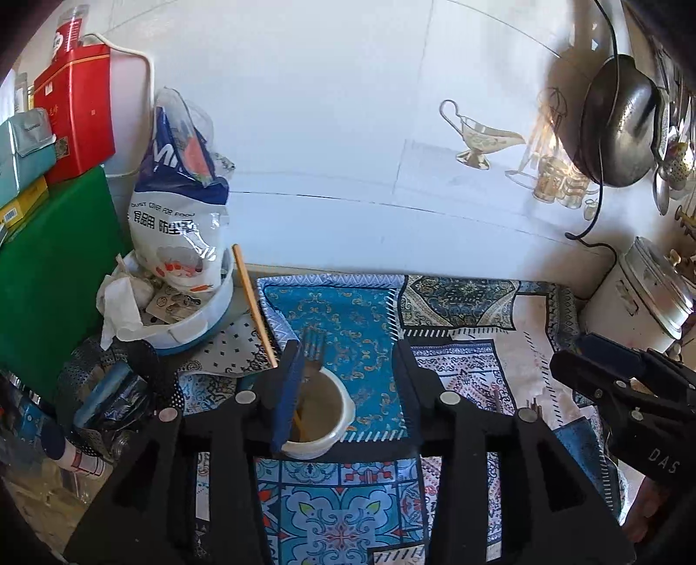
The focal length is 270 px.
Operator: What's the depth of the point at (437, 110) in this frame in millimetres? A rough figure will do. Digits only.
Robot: 260
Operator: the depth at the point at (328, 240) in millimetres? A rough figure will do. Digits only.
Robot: 391
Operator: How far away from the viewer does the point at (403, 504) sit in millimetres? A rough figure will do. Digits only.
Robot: 223
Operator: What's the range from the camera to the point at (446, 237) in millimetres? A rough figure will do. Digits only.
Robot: 386
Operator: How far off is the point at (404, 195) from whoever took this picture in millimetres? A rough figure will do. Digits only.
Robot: 341
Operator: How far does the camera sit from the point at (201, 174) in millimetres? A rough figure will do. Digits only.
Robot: 194
